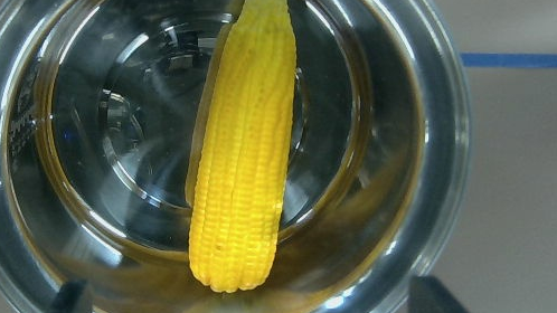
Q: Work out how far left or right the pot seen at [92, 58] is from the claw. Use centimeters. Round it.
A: 8 left
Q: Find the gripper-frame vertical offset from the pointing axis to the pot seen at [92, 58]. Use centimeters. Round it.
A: 7 up
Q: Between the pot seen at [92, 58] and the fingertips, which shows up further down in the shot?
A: the fingertips
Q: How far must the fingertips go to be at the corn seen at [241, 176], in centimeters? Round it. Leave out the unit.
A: 12
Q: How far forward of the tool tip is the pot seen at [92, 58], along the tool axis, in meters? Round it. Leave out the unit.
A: 0.15
